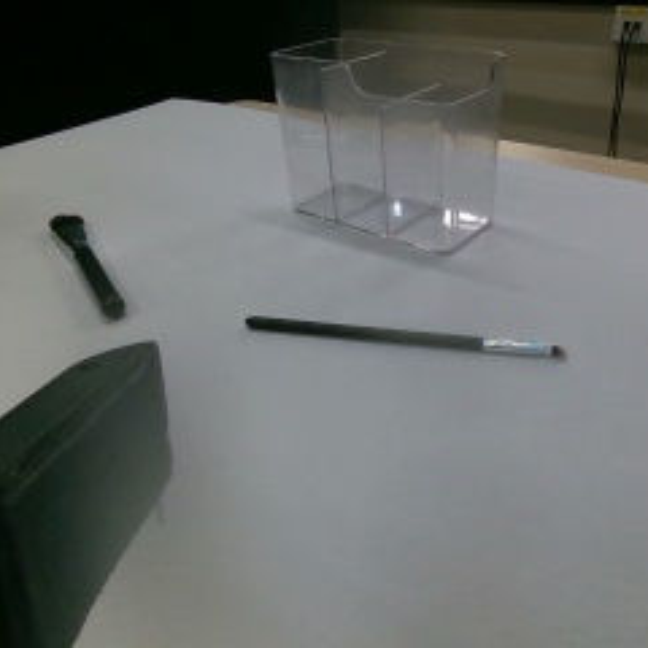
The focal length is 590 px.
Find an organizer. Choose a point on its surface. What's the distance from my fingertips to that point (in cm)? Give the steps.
Where the fingertips would meet: at (442, 356), depth ≈ 11.2 cm
Organizer: at (387, 103), depth ≈ 30.8 cm
Forward = object depth - fingertip depth = 30.8 - 11.2 = 19.6 cm
Right of the fingertips ≈ -1.3 cm
Down from the fingertips ≈ -12.2 cm
Distance = sqrt(forward^2 + right^2 + down^2) = sqrt(19.6^2 + (-1.3)^2 + (-12.2)^2) = 23.1 cm
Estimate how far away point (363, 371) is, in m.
0.255
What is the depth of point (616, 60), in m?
1.349
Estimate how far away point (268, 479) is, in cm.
20.7
